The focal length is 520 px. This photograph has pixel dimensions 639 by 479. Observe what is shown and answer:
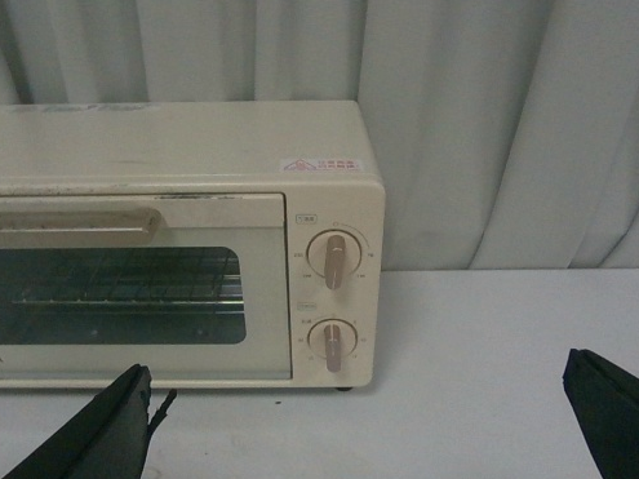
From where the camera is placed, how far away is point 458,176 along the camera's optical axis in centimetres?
54.4

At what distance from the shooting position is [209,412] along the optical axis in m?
0.416

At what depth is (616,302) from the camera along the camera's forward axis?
568mm

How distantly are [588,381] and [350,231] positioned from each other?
247mm

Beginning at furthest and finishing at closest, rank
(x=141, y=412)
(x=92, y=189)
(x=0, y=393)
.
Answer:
(x=0, y=393) > (x=92, y=189) > (x=141, y=412)

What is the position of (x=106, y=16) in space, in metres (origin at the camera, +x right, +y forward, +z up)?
(-0.192, 0.458, 0.202)

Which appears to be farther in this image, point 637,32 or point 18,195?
point 637,32

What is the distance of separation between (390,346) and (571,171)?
255 millimetres

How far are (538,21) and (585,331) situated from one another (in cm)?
30.1

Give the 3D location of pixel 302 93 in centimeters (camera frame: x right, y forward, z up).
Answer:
(-1.6, 49.7, 14.0)

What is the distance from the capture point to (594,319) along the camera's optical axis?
54.1 centimetres

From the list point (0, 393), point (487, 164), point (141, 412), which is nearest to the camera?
point (141, 412)

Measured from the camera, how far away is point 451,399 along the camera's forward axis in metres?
0.438

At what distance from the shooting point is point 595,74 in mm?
469

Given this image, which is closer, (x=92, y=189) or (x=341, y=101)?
(x=92, y=189)

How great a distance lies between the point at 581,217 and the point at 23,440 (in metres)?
0.574

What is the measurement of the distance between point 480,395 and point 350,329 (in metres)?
0.147

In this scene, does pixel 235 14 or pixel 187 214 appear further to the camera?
pixel 235 14

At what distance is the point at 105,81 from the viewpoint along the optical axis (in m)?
0.488

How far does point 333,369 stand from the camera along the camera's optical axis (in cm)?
38.9

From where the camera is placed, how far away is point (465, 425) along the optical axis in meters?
0.414

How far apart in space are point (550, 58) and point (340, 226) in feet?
0.899

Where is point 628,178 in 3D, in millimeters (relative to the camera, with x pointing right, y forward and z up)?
(326, 556, 64)
